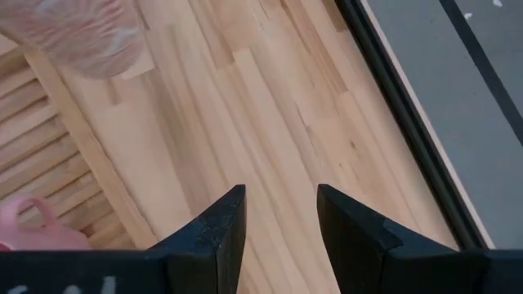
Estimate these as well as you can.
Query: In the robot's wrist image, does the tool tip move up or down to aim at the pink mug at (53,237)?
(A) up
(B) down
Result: B
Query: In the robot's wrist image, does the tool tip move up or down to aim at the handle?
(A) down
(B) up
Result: A
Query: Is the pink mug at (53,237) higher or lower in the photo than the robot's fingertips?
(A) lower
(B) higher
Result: A
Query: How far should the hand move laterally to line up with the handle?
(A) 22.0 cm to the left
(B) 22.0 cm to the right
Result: A
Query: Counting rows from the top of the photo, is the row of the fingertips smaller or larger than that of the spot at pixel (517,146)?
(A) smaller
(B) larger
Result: B
